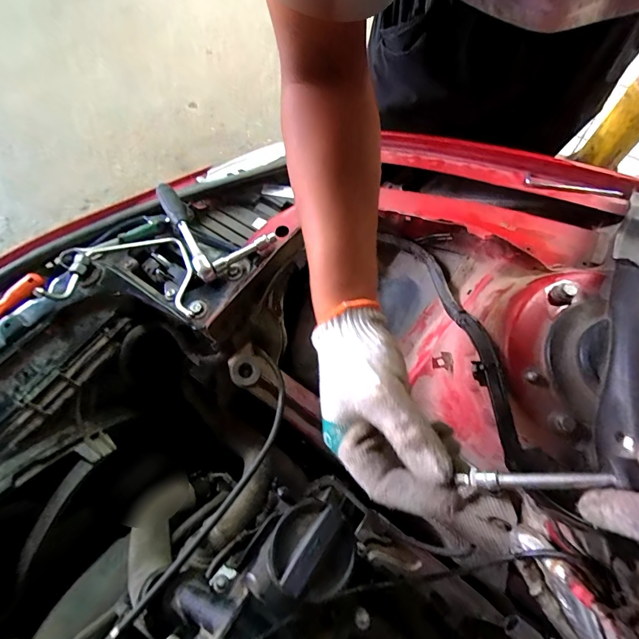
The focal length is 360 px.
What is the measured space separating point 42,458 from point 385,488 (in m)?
0.468

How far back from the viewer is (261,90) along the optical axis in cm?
155.6

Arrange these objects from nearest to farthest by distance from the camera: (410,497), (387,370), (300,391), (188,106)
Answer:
(410,497)
(387,370)
(300,391)
(188,106)

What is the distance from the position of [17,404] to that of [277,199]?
0.460 metres

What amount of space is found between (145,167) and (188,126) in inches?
10.26

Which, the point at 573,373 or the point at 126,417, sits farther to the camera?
the point at 126,417

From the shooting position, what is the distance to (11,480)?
43.7cm

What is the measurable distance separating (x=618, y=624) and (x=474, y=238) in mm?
371

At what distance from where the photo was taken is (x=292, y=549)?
0.297 meters

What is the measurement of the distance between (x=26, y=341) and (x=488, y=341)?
55.0 cm

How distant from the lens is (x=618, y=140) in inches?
44.58

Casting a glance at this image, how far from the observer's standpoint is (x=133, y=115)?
141.6 centimetres

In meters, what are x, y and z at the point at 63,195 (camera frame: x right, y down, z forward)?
(-0.975, -0.473, 1.366)

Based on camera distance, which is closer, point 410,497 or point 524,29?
point 410,497

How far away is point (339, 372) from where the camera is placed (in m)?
0.273

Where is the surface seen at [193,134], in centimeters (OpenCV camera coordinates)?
(-50.8, -75.0, 145.5)

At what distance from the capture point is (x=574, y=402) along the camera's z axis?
322 millimetres

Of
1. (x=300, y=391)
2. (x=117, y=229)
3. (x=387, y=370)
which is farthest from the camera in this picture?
(x=300, y=391)

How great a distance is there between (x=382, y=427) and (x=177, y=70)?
182.8 centimetres

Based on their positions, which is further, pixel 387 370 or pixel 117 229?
pixel 117 229

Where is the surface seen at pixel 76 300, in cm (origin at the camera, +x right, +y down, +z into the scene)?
(-32.0, -2.5, 47.1)

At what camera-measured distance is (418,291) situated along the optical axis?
496 millimetres

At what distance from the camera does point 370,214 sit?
331 millimetres
